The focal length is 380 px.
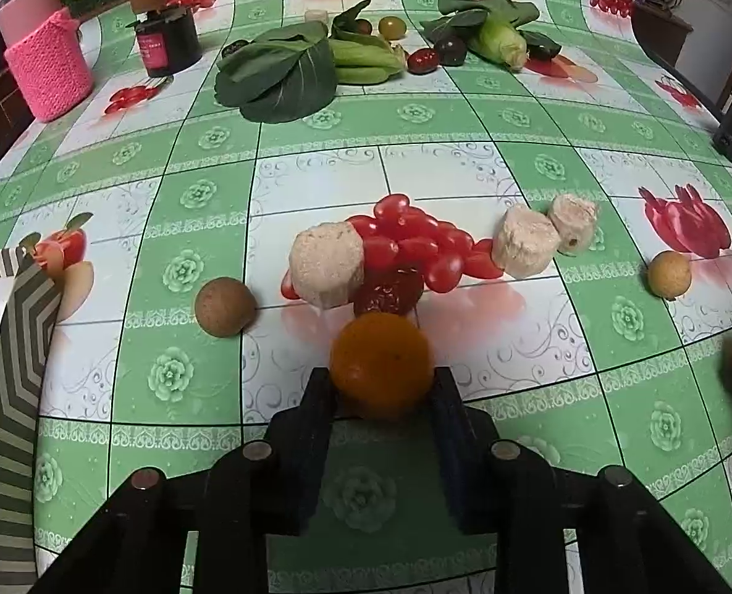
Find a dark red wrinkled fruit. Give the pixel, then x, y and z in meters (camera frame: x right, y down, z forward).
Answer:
[388,291], at (0.008, -0.002, 0.134)

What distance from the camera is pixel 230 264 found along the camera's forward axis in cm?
15.8

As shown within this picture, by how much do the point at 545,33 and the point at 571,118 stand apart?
0.211 meters

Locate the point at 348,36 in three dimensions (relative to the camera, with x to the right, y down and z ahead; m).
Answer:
(-0.015, -0.191, 0.233)

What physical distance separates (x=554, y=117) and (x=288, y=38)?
0.197 meters

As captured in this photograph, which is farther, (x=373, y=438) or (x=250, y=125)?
(x=250, y=125)

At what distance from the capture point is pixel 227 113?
221mm

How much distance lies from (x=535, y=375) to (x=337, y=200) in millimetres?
116

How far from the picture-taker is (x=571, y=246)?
0.494 ft

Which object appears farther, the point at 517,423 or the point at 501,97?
the point at 501,97

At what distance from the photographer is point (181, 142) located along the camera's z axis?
0.681 feet

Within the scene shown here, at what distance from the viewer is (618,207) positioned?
0.177 meters

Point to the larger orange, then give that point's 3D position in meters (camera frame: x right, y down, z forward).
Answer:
(382, 364), at (0.004, 0.019, 0.106)

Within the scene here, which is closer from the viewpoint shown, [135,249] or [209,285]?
[209,285]

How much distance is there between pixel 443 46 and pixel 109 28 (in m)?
0.430

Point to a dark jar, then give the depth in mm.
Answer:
(167, 38), 241 mm

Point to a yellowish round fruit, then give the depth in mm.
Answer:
[669, 276], 133 mm

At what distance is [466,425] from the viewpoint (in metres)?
0.090

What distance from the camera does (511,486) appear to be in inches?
2.63

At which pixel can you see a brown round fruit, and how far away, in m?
(224, 307), 0.128 m

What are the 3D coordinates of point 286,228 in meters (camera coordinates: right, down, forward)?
(-0.036, -0.031, 0.167)

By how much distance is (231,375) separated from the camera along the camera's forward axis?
133 millimetres

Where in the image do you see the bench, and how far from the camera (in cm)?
(522,148), 19.9 cm
